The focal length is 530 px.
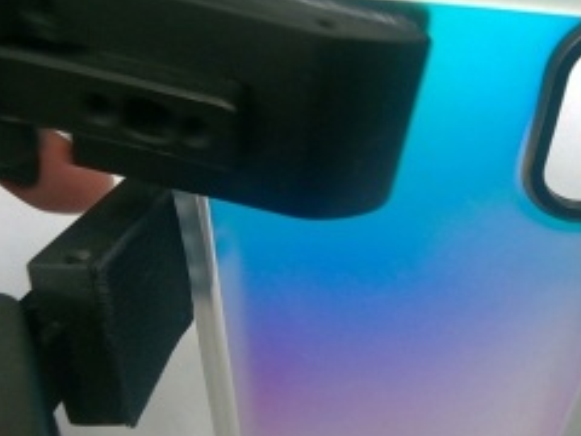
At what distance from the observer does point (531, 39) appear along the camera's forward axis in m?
0.06

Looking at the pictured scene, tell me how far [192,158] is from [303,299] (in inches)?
1.33

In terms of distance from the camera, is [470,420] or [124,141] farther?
[470,420]

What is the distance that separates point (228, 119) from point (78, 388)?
4.5cm

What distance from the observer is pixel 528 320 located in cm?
7.8

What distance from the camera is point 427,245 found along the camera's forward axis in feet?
0.24

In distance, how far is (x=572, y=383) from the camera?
3.28 inches

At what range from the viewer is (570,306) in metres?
0.07

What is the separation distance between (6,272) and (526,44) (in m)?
0.30

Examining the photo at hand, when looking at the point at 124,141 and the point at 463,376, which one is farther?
the point at 463,376

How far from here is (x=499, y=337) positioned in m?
0.08

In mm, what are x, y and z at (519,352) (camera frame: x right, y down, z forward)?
(37, 22, 82)

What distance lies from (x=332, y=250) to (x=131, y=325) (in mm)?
29

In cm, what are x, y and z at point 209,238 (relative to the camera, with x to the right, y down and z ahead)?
(-1.2, 0.3, 8.2)

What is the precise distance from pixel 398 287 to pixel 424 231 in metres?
0.01

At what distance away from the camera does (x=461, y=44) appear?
2.29 inches

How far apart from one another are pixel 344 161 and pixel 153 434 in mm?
197

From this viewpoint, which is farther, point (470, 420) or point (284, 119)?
point (470, 420)

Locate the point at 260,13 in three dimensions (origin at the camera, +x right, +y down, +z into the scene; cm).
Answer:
(-0.3, -2.0, 5.1)

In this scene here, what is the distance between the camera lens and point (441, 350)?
8.6cm

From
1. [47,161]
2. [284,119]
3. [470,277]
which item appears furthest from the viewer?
[47,161]

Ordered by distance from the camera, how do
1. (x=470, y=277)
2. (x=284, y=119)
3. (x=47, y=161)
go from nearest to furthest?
(x=284, y=119) < (x=470, y=277) < (x=47, y=161)

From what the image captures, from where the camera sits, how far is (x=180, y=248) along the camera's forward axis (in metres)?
0.09
